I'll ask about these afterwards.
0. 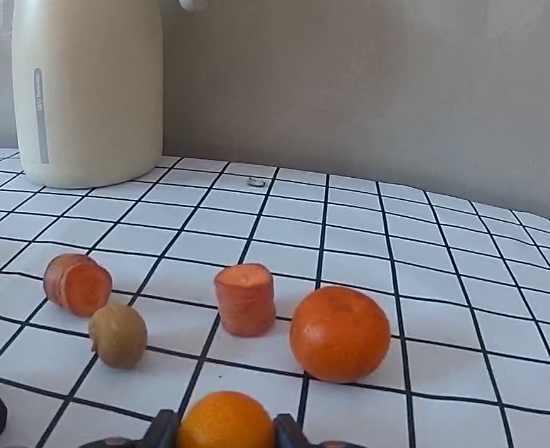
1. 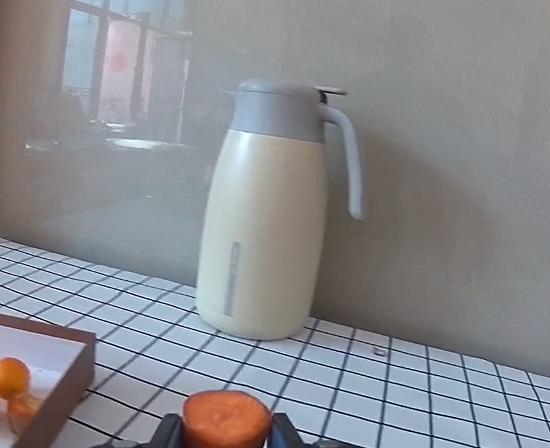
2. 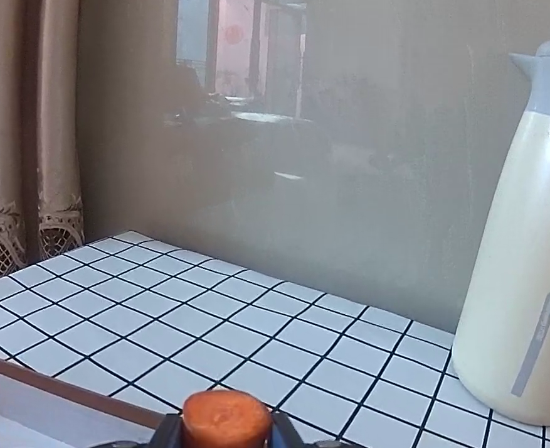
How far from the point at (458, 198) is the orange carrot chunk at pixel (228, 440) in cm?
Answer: roughly 37.0 centimetres
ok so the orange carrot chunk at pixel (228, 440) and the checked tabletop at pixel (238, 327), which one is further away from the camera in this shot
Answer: the checked tabletop
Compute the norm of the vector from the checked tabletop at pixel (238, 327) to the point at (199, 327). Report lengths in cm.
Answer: roughly 3.3 centimetres
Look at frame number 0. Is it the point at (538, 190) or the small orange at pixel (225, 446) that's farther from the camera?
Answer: the point at (538, 190)
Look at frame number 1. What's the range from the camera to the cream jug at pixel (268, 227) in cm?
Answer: roughly 47.2 centimetres
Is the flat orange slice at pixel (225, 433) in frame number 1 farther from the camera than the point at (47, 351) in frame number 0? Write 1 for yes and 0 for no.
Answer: 0
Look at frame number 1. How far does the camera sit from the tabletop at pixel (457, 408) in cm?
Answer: roughly 41.9 centimetres
